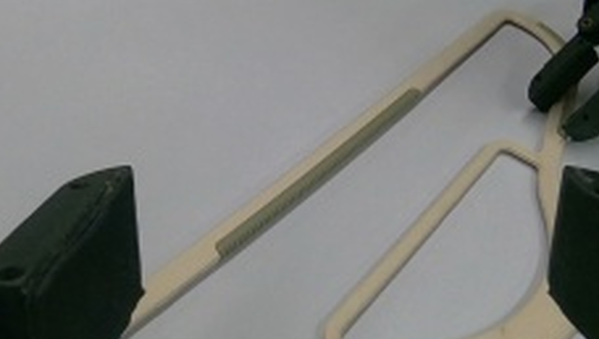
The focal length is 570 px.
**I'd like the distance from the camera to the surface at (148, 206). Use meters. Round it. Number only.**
0.23

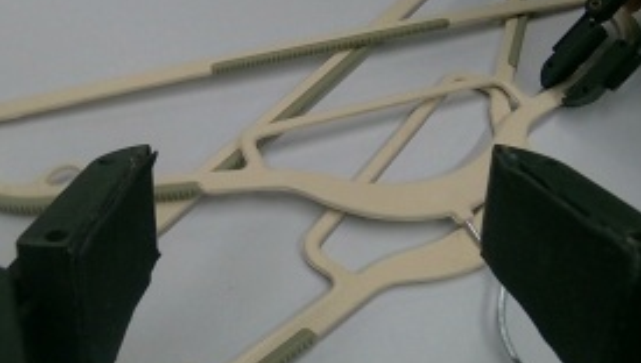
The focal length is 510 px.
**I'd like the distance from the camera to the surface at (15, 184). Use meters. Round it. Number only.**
0.21

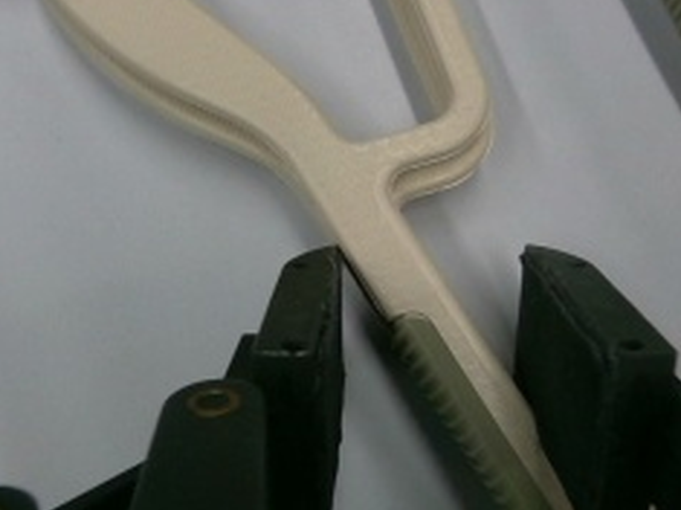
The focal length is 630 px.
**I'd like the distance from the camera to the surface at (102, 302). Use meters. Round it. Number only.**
0.11

